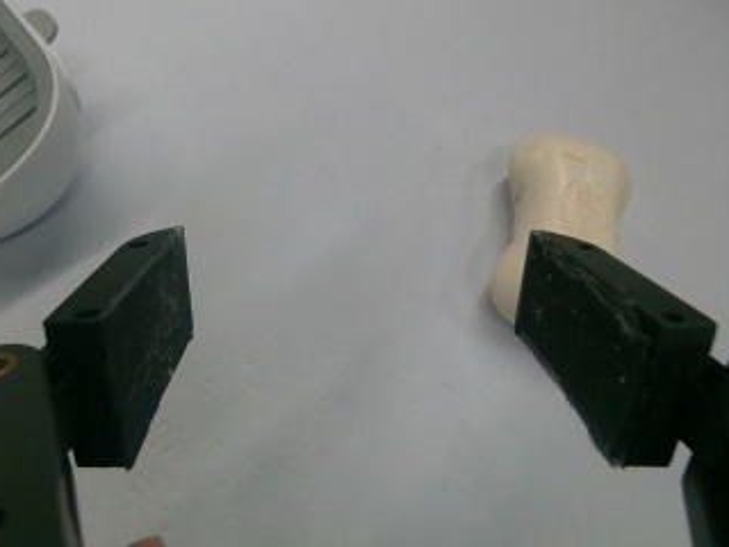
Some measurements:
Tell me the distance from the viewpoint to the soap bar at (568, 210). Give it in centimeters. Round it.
Maybe 20 cm.
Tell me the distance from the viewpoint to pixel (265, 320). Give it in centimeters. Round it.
Maybe 19 cm.
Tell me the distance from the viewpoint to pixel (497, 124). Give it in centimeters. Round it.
Maybe 26 cm.
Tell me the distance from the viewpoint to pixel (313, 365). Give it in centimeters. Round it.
Maybe 19 cm.
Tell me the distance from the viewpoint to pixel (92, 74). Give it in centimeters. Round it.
Maybe 24 cm.
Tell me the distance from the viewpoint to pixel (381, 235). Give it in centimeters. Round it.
Maybe 22 cm.
